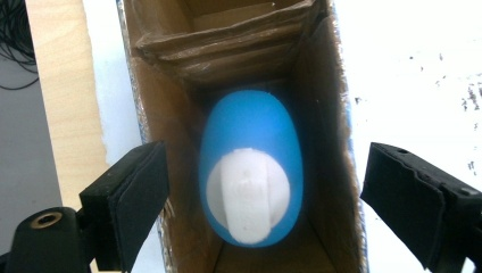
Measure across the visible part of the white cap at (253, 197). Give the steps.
Real size ≈ 3.2 cm
Edges: (218, 162), (277, 222)
Apparent size = √((277 − 218)² + (222 − 162)²) = 84 px
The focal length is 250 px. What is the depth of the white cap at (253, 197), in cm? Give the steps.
Depth = focal length × real size ÷ apparent size = 250 × 3.2 ÷ 84 = 9.5 cm
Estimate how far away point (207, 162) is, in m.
0.117
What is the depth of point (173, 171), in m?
0.148
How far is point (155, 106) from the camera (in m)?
0.140
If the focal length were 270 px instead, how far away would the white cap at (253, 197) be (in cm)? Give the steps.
Depth = focal length × real size ÷ apparent size = 270 × 3.2 ÷ 84 = 10.3 cm
